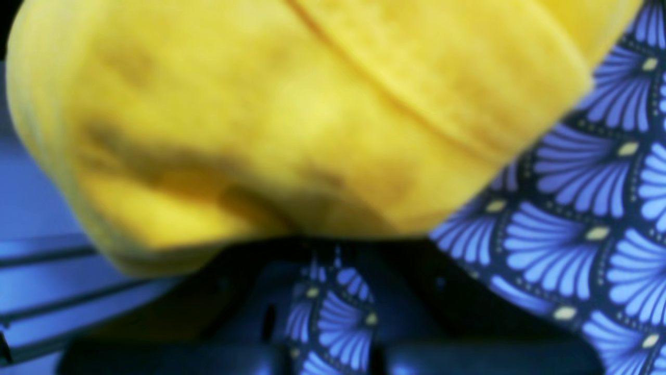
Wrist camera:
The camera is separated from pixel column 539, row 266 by 9.0 cm.
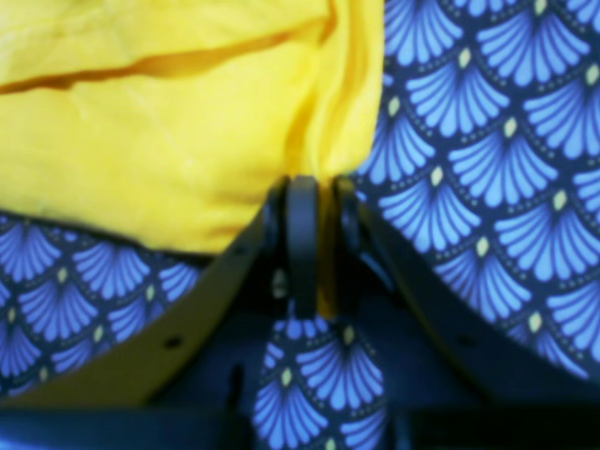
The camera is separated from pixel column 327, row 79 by 11.8 cm.
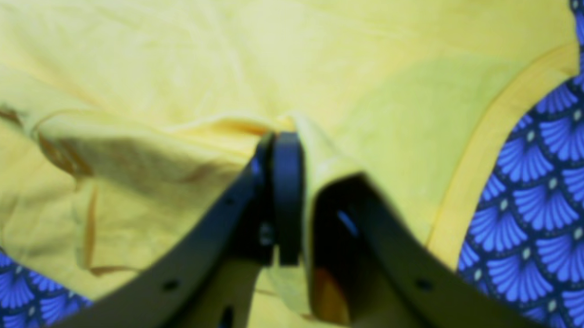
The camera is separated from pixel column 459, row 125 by 17.6 cm.
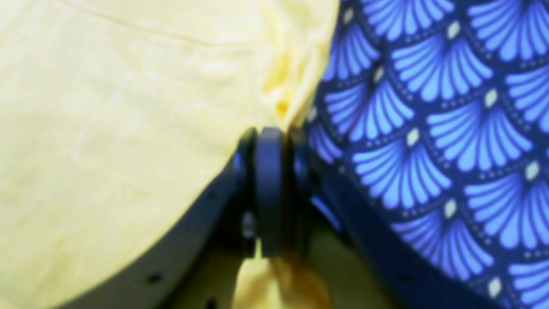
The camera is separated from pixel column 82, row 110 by 15.1 cm.
